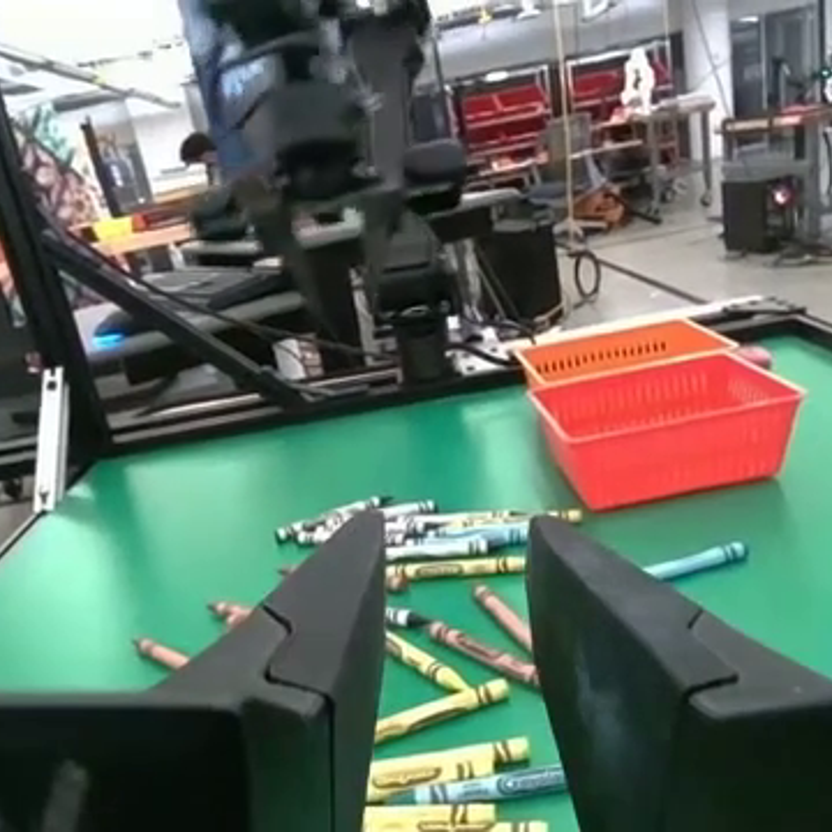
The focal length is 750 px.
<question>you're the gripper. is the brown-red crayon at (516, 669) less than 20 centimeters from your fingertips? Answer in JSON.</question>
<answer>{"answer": false}</answer>
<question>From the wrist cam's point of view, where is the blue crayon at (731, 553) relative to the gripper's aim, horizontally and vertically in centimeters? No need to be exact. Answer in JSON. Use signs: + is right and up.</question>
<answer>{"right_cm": 20, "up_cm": -18}</answer>
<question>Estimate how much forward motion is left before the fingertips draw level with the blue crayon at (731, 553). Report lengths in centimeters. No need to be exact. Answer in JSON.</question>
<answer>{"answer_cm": 29}</answer>
